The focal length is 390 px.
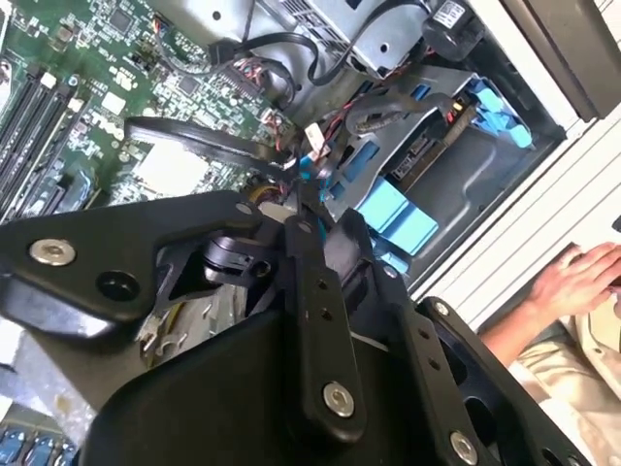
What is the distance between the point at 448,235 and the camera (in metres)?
0.252

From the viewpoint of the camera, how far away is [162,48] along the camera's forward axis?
0.270 metres

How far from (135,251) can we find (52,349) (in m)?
0.022

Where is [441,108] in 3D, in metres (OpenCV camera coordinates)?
(0.070, -0.065, 0.201)

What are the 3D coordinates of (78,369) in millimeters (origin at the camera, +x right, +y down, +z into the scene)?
(-37, 22, 61)

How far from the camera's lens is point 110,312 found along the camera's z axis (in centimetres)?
6.3

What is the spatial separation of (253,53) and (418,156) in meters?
0.164

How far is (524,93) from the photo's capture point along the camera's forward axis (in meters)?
0.204

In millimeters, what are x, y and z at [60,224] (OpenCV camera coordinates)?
(-47, -1, 72)

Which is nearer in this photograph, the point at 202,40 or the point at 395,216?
the point at 395,216

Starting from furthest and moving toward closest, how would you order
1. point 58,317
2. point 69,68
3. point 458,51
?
1. point 69,68
2. point 458,51
3. point 58,317

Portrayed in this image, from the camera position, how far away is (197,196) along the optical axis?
10.4 cm

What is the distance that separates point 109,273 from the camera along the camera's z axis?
2.72 inches

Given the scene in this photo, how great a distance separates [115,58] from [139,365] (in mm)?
281

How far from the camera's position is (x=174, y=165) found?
1.023 feet

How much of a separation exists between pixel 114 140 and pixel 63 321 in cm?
27.8

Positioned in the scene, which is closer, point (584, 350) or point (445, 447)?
point (445, 447)

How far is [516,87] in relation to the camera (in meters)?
0.208

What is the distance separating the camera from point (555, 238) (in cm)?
48.2

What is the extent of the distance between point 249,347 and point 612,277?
75.5 cm

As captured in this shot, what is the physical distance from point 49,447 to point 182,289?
28.7 cm

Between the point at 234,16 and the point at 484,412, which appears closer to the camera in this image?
the point at 484,412

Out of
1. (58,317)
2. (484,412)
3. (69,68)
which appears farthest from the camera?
(69,68)
